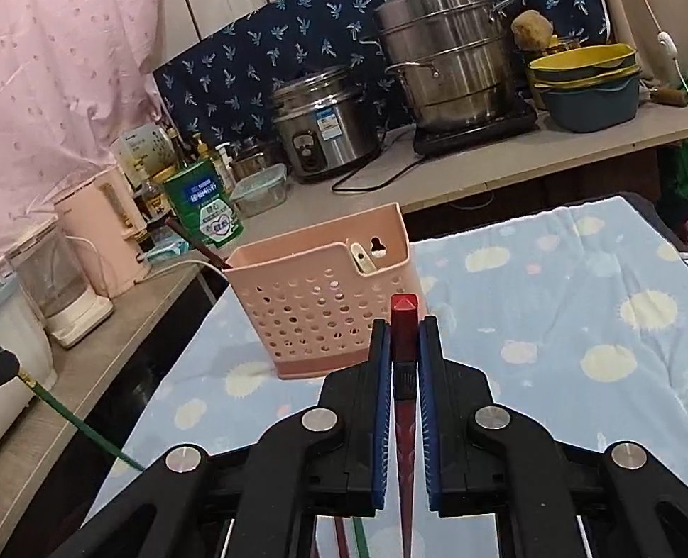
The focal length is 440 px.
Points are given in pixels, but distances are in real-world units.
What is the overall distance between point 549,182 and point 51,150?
3.852 ft

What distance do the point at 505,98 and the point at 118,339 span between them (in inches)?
35.84

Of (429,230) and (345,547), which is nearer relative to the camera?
(345,547)

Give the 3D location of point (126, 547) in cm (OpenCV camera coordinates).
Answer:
(-3.4, 4.1, 5.2)

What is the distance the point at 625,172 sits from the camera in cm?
73.9

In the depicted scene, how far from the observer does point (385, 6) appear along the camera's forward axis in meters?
0.800

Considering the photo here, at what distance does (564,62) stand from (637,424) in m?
0.845

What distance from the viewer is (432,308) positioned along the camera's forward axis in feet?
1.661

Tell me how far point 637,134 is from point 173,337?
1039 millimetres

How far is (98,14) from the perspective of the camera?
3.296 ft

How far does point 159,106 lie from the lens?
4.503ft

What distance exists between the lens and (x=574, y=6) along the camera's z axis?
34.18 inches

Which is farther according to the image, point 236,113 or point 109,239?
point 236,113

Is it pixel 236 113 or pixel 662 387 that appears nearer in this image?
pixel 662 387

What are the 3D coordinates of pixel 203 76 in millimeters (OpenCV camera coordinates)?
(-486, -649, 1296)

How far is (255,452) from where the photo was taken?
0.229 ft

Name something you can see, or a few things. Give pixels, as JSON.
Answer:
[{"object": "red chopstick", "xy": [404, 429]}]

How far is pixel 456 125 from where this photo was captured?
0.893m
